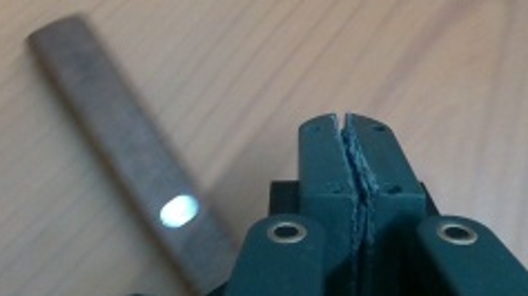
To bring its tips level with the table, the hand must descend 1.6 cm.
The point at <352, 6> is 0.0 cm above the table.
